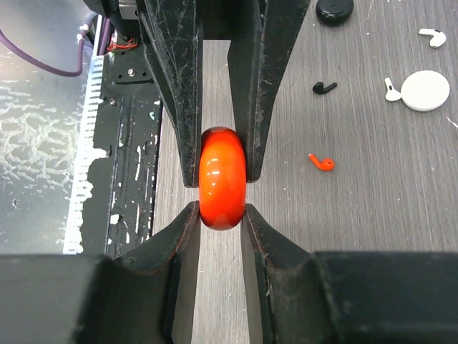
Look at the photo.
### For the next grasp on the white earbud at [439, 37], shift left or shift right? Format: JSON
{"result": "right"}

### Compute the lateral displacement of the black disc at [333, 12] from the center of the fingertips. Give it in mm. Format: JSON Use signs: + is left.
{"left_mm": -145}

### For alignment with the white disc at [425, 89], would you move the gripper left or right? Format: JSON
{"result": "right"}

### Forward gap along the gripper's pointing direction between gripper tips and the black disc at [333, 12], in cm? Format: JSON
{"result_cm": 32.1}

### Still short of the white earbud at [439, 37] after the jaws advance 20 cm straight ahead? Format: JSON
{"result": true}

